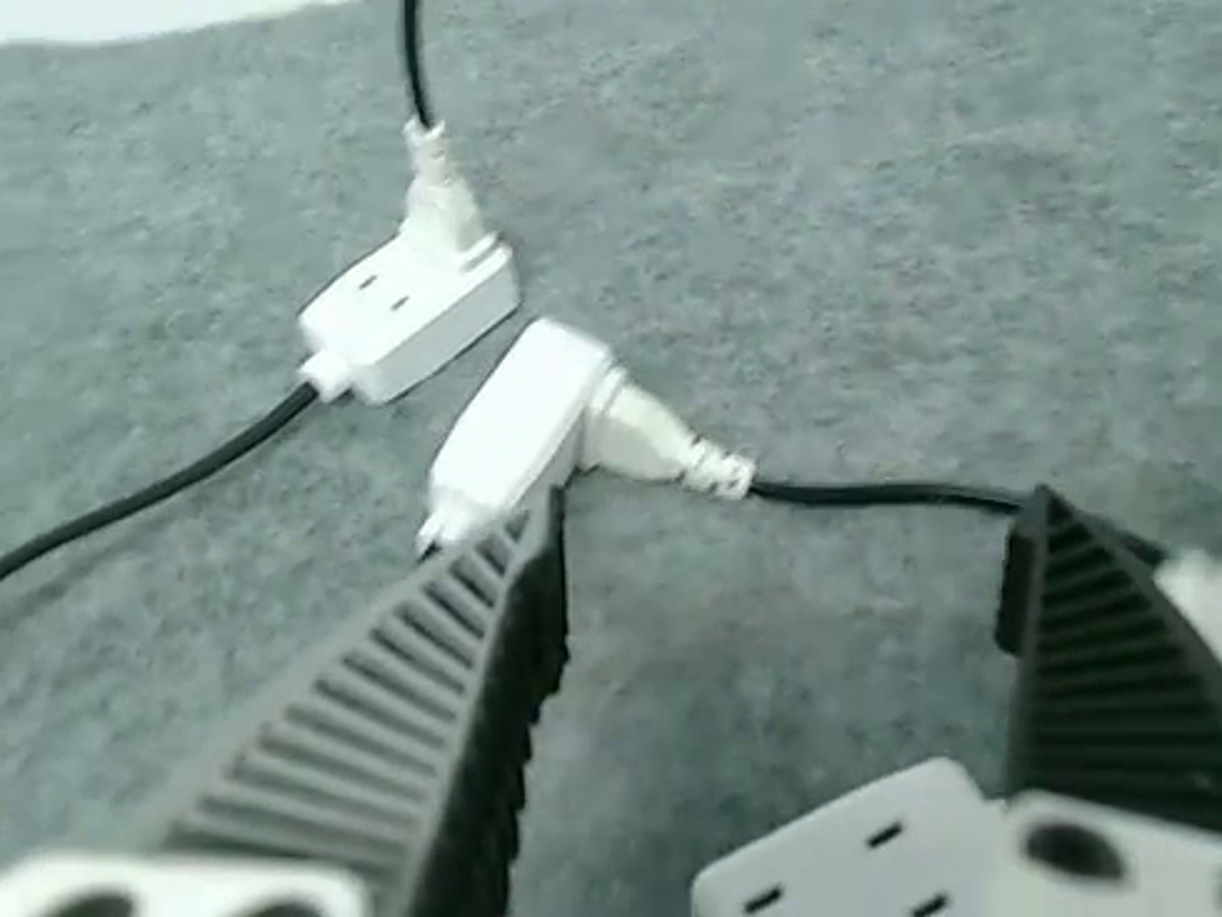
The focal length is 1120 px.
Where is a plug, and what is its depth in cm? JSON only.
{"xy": [438, 283], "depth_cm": 27.9}
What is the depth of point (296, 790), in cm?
8.2
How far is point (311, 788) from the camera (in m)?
0.082
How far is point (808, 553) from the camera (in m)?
0.238
